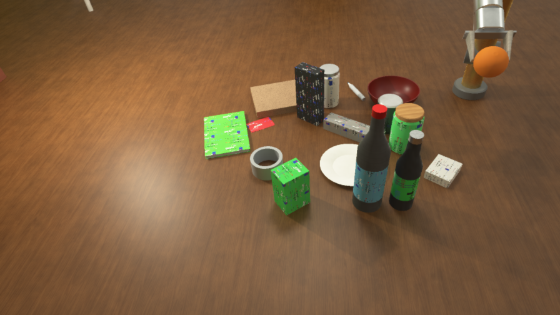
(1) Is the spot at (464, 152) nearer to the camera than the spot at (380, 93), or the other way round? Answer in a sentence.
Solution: Looking at the spot at (380, 93) and the spot at (464, 152), what sits nearer the lens is the spot at (464, 152).
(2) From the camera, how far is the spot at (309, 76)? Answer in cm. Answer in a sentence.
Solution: The estimated depth of the spot at (309, 76) from the camera is 108.9 centimeters.
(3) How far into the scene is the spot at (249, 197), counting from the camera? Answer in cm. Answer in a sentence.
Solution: From the viewpoint of this photo, the spot at (249, 197) is 99.1 centimeters away.
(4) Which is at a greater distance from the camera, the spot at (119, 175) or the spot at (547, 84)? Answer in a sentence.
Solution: Comparing how far the spot at (119, 175) and the spot at (547, 84) are from the camera, the farther is the spot at (547, 84).
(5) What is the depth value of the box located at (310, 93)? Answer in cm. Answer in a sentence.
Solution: The camera is separated from the box located at (310, 93) by 113.0 centimeters.
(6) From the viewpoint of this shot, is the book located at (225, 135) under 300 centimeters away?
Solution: Yes.
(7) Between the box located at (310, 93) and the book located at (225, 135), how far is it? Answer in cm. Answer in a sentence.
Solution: The Euclidean distance from the book located at (225, 135) to the box located at (310, 93) measures 30.8 centimeters.
